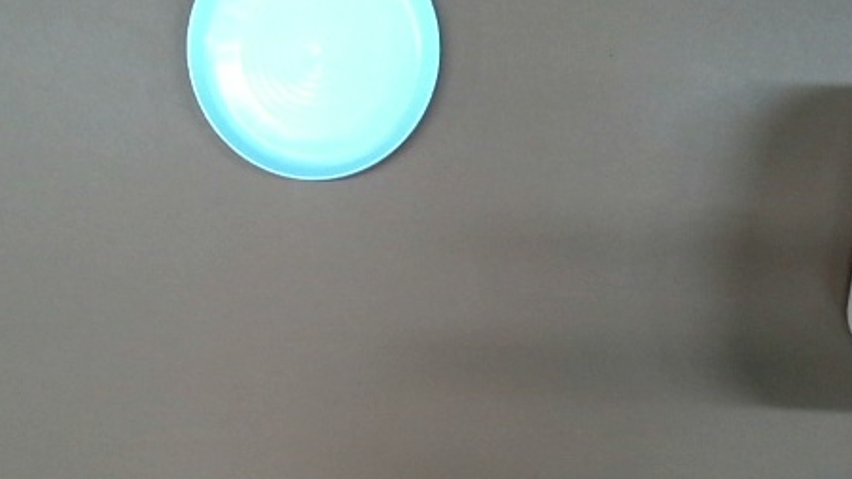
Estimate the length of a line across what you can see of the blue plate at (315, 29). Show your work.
Physical span ≈ 18.4 cm
Opposite edges: (188, 48), (438, 48)
Span in the image = 438 − 188 = 250 px
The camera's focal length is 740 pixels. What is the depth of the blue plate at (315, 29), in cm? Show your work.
Depth = focal length × physical span ÷ span in the image = 740 × 18.4 ÷ 250 = 54.5 cm
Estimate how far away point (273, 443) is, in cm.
61.7
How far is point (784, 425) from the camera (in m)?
0.61
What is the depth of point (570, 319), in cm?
59.2
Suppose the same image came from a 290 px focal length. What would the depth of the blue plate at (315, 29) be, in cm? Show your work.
Depth = focal length × physical span ÷ span in the image = 290 × 18.4 ÷ 250 = 21.3 cm
